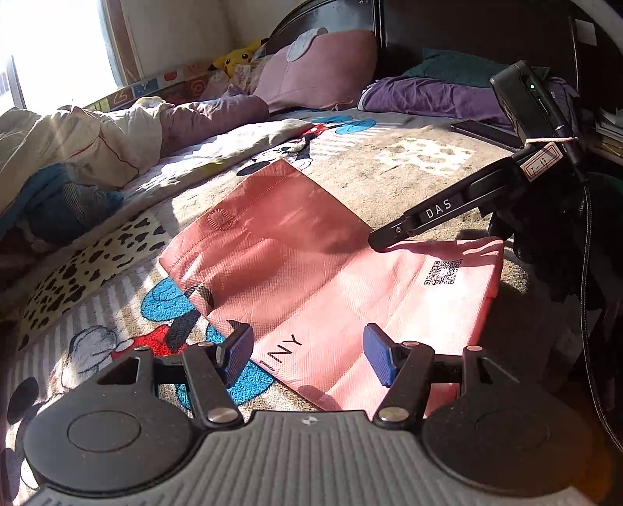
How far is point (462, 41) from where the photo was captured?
2.140 feet

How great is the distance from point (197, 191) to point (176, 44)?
1.63 meters

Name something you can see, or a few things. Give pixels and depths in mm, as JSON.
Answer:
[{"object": "bed", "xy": [409, 171], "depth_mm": 358}]

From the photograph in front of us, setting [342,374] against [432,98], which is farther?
[432,98]

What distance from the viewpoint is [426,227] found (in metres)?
0.18

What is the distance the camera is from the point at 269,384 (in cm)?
17.4

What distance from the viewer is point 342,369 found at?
0.526 ft

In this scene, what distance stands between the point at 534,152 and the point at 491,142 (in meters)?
0.38

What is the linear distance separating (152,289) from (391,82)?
0.76m

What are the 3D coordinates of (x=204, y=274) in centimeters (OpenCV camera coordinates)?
(-8.4, 1.3, 22.7)

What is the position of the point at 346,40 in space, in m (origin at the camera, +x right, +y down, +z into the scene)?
(0.131, -0.744, 0.781)

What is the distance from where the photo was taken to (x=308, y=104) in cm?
87.6

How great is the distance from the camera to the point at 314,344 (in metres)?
0.18

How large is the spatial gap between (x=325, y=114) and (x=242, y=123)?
0.30 m

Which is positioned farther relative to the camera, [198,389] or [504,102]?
[504,102]

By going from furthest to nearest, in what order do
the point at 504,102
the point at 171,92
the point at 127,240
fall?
1. the point at 171,92
2. the point at 127,240
3. the point at 504,102

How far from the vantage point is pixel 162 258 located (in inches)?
9.72

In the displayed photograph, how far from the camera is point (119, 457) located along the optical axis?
0.04 meters
